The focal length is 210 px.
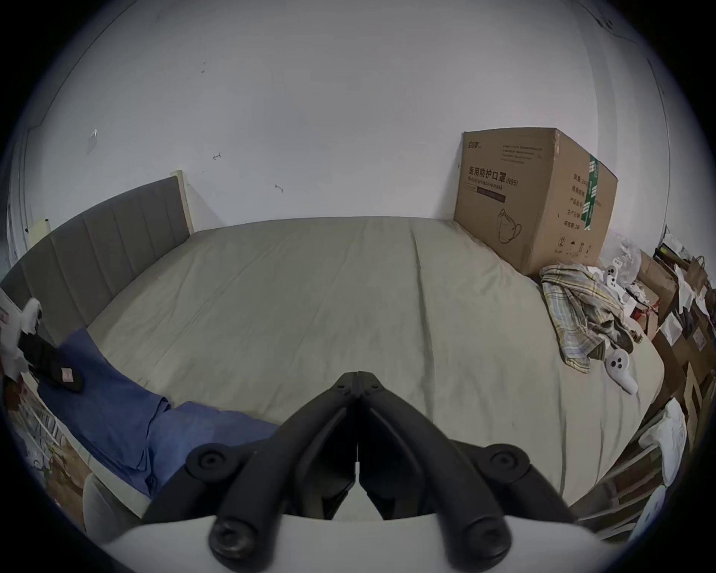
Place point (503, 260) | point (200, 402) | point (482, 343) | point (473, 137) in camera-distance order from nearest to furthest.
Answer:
point (200, 402)
point (482, 343)
point (503, 260)
point (473, 137)

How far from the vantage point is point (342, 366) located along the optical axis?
12.03 inches

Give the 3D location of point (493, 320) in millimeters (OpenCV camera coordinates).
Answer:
(286, 71, 386)

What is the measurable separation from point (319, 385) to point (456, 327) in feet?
0.882

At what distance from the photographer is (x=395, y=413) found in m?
0.072

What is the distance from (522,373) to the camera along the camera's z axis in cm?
27.2

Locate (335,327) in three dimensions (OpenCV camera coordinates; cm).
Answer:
(-4.0, 7.3, 37.7)

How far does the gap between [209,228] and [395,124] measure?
1.132 metres

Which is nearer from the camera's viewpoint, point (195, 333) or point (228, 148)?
point (195, 333)

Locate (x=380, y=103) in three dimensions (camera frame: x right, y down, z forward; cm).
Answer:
(10.5, -84.6, 73.5)

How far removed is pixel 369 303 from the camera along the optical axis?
439 millimetres

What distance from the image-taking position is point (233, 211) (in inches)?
37.85

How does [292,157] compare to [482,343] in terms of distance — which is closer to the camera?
[482,343]

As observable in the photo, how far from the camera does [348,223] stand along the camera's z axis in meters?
0.916

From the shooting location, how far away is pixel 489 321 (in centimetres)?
38.5

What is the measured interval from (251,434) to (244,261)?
542 mm

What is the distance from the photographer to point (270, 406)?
24.3 cm

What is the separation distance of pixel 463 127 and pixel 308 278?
1.065 m

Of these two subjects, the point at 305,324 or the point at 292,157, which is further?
the point at 292,157

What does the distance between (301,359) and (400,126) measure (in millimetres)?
1038

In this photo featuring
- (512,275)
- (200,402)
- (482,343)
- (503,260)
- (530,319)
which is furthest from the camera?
(503,260)

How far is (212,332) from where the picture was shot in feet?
1.145

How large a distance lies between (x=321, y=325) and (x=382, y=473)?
32.2 cm
